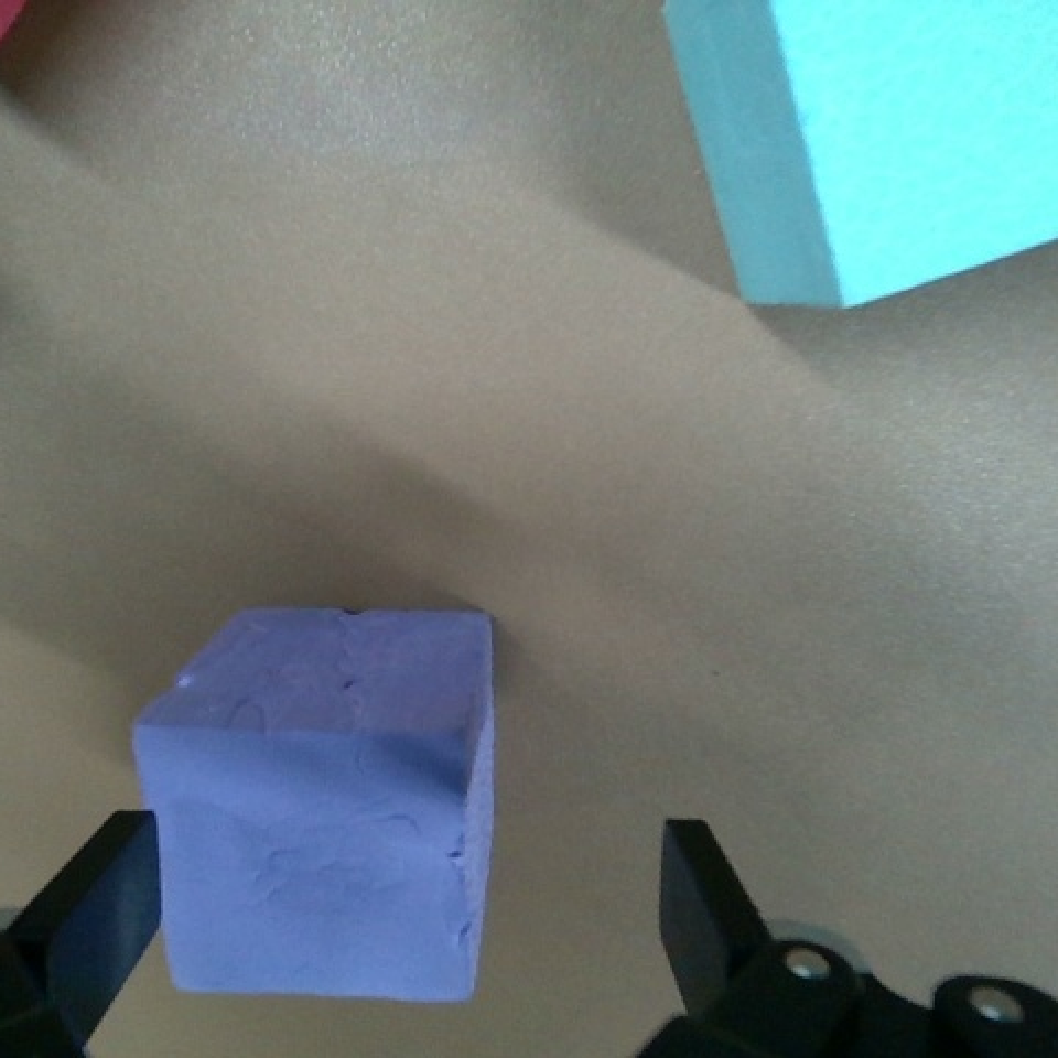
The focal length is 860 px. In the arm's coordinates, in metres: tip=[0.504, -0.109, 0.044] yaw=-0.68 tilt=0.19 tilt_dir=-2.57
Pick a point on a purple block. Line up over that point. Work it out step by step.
Purple block: at (314, 759)
Going straight down, the gripper lands at: (411, 861)
Error right in the image ~ -0.015 m
Error up in the image ~ 0.026 m
Image right, in the arm's axes = (cos(yaw), sin(yaw)) = (cos(-0.68), sin(-0.68)) = (0.778, -0.629)
Image up, in the arm's axes = (-sin(yaw), cos(yaw)) = (0.629, 0.778)
Move = error right * image right + error up * image up = -0.015 * (0.778, -0.629) + 0.026 * (0.629, 0.778) = (0.005, 0.030) m
New position = tip + move = (0.504, -0.109) + (0.005, 0.030) = (0.509, -0.079) m
Distance to move = sqrt(0.005**2 + 0.030**2) = 0.030 m
Already lined up (within 0.02 m)? 0.030 >= 0.02, so no
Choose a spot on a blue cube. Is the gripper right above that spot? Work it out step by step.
Blue cube: at (895, 144)
Going straight down, the gripper lands at: (411, 861)
Error right in the image ~ 0.071 m
Error up in the image ~ 0.123 m
Image right, in the arm's axes = (cos(yaw), sin(yaw)) = (cos(-0.68), sin(-0.68)) = (0.778, -0.629)
Image up, in the arm's axes = (-sin(yaw), cos(yaw)) = (0.629, 0.778)
Move = error right * image right + error up * image up = 0.071 * (0.778, -0.629) + 0.123 * (0.629, 0.778) = (0.133, 0.051) m
New position = tip + move = (0.504, -0.109) + (0.133, 0.051) = (0.637, -0.058) m
Distance to move = sqrt(0.133**2 + 0.051**2) = 0.142 m
Lined up (within 0.02 m)? 0.142 >= 0.02, so no
